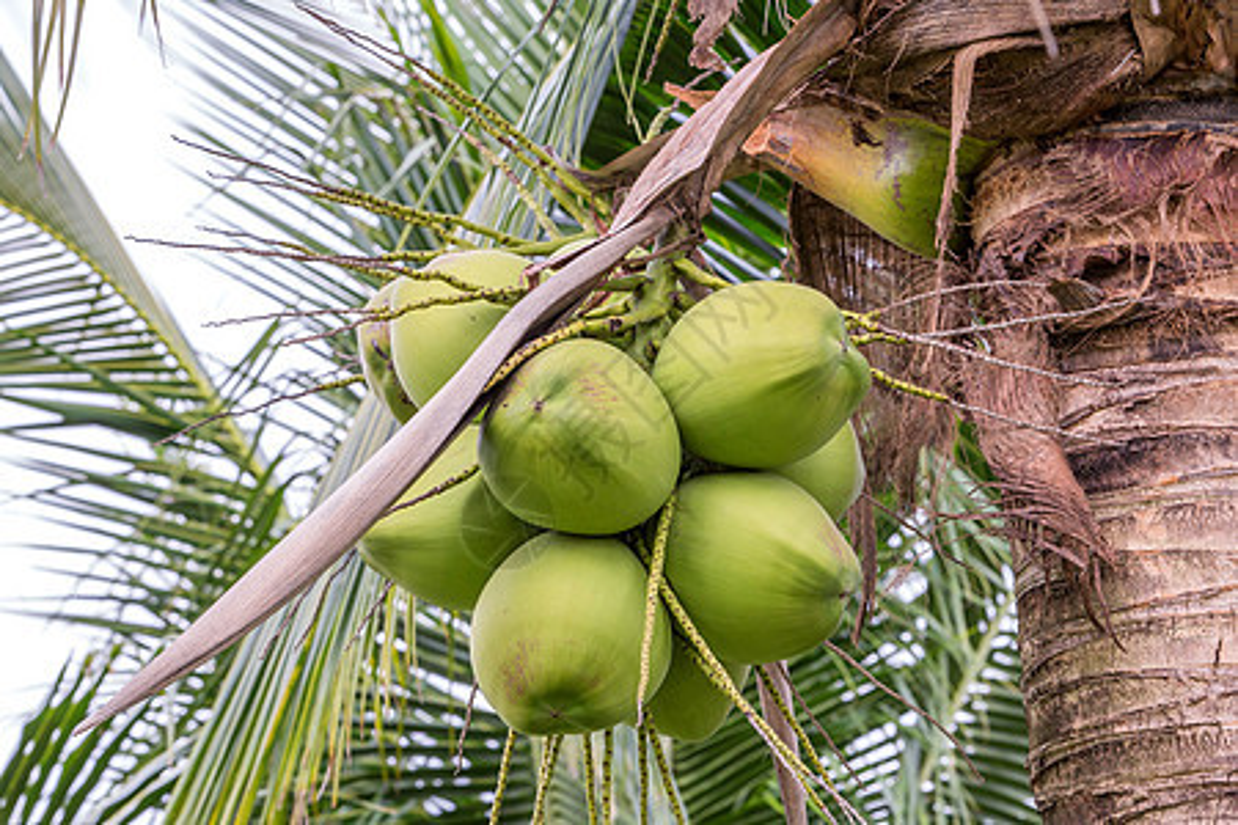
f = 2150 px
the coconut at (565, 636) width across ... 0.2 m
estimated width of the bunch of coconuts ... 0.4 m
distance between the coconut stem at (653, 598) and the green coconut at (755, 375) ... 0.2 m
